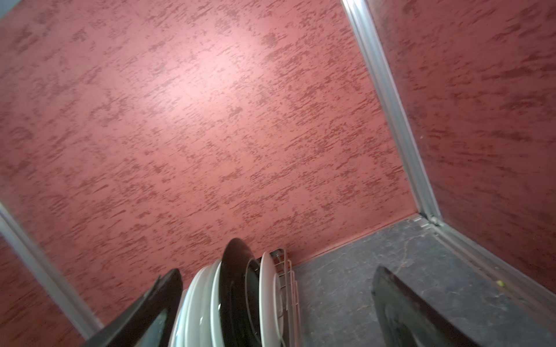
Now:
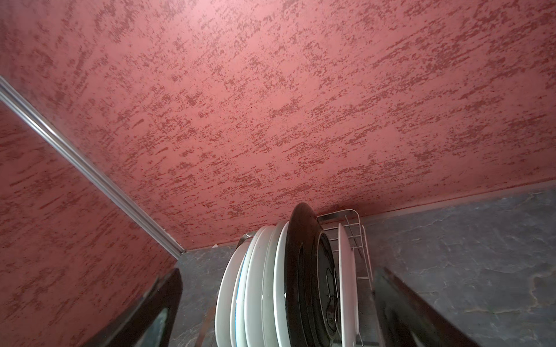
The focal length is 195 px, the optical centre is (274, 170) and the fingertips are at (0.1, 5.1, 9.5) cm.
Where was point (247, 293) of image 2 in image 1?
[187, 324]
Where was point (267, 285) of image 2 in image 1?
[205, 307]
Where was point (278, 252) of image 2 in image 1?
[215, 278]
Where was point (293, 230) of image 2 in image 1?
[227, 258]
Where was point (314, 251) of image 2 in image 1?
[243, 273]
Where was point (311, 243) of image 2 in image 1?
[242, 267]
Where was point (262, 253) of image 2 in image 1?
[201, 286]
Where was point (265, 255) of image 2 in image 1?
[204, 287]
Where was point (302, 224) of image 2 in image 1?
[235, 253]
